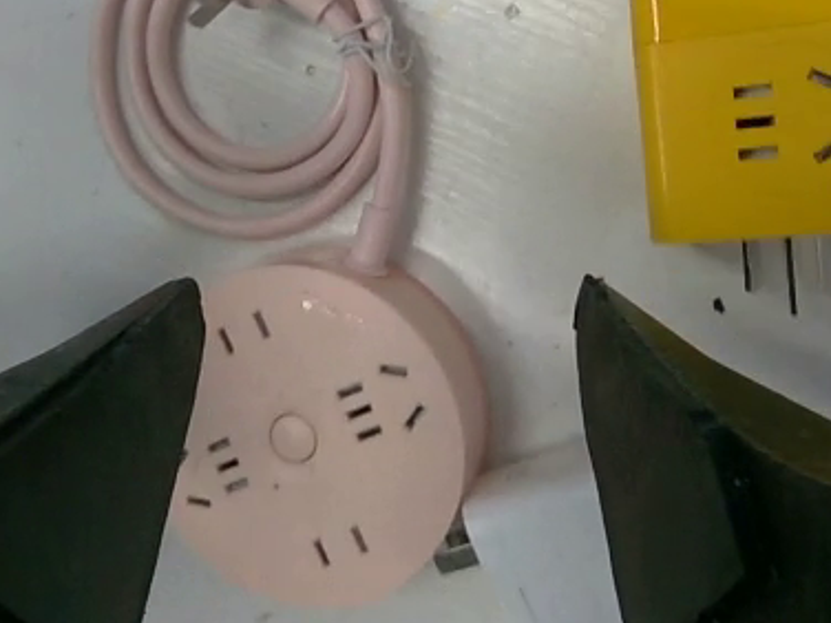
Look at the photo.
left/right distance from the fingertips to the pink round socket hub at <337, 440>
left: 1.7 centimeters
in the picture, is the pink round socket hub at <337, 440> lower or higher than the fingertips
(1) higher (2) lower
(2) lower
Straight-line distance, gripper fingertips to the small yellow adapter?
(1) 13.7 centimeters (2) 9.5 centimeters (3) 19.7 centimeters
(2) 9.5 centimeters
